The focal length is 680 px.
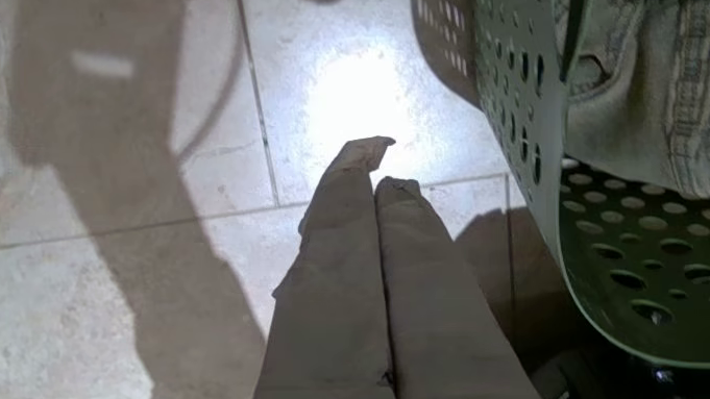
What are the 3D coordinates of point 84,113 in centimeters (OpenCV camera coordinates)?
(-26.0, -8.3, 63.4)

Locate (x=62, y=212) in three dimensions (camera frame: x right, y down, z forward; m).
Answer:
(-0.295, 0.012, 0.660)

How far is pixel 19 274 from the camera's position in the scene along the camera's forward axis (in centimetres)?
67.7

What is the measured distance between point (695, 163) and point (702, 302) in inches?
4.21

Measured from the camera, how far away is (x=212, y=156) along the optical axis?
0.647 meters

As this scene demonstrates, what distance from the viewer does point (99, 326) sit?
0.696 metres

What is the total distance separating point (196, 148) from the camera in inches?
25.41

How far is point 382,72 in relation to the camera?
62.6 cm

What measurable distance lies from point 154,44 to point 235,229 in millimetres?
191

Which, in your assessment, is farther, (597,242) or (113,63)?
(113,63)

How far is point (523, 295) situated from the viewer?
68.2 centimetres

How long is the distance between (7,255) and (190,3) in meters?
0.320

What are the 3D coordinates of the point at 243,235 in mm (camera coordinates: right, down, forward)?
(-113, 36, 670)

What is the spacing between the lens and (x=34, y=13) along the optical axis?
0.610m

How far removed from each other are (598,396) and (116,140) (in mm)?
475

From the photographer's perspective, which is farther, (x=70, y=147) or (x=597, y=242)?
(x=70, y=147)

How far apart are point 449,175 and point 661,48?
0.842ft

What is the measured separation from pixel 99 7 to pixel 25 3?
69 mm

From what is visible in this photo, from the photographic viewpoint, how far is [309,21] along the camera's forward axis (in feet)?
2.018

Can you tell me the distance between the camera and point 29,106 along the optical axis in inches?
24.87
